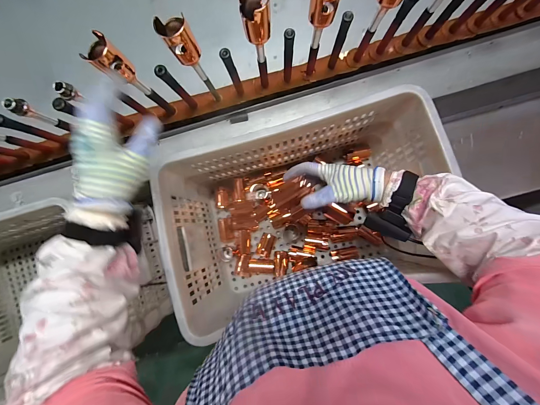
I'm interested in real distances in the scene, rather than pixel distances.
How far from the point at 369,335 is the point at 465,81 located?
0.559 meters

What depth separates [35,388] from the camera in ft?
0.790

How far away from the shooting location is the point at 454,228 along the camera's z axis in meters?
0.329

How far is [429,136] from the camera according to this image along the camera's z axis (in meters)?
0.432

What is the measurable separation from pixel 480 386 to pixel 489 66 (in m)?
0.605

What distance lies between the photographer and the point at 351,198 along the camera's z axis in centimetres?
38.8

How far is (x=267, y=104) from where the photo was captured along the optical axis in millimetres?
551

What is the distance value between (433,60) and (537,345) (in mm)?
566

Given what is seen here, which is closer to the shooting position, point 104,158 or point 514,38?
point 104,158

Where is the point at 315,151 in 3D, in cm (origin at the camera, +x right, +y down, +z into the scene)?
(11.5, -13.0, 61.3)

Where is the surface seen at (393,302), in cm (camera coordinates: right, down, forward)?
(12.7, 10.3, 25.0)

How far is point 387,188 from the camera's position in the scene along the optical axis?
1.224ft

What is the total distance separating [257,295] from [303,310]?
0.062 meters

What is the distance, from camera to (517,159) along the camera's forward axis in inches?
26.61

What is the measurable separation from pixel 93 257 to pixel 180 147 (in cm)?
35.2

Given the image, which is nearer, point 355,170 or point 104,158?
point 104,158

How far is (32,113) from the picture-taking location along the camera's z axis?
1.348 feet

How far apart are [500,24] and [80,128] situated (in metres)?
0.773

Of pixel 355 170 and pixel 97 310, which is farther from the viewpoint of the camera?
pixel 355 170

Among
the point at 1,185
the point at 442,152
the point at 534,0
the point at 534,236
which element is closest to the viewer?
the point at 534,236

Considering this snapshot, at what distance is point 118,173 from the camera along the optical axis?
0.304m

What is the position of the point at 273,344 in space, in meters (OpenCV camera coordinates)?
(0.003, 0.137, 0.234)

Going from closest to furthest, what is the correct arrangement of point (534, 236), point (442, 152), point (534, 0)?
point (534, 236) < point (442, 152) < point (534, 0)
